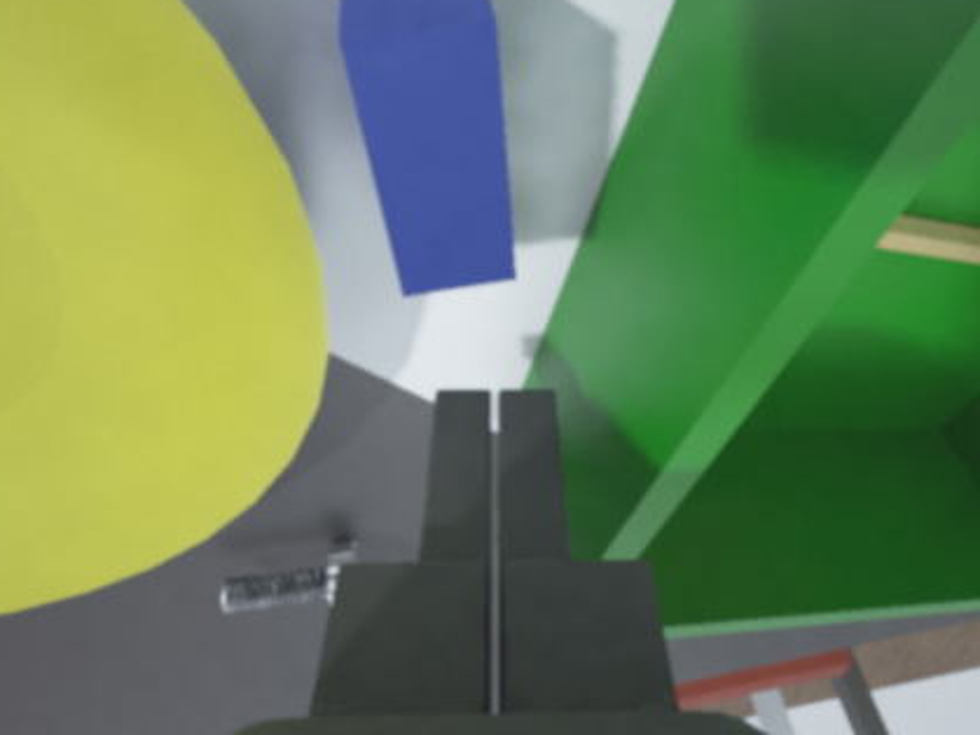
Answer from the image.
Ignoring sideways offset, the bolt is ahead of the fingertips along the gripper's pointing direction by 2.5 cm.
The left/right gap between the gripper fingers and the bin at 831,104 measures 3.9 cm right.
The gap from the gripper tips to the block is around 7.1 cm.
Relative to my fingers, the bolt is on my left.
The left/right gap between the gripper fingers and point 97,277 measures 7.2 cm left.
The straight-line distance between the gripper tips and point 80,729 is 31.0 cm.
